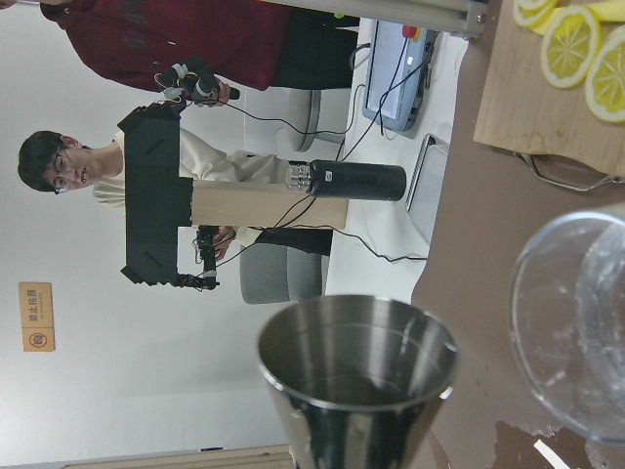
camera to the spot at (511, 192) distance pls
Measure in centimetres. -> About 44.1 centimetres from the camera.
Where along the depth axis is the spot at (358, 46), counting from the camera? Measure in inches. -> Looks like 43.2 inches.
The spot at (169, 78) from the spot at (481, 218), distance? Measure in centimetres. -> Somewhere around 84.4 centimetres.
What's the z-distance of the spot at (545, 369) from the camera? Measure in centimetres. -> Its depth is about 14.9 centimetres.
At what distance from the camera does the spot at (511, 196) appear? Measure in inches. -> That's 17.3 inches.
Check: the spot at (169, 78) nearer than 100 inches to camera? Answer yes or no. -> Yes.
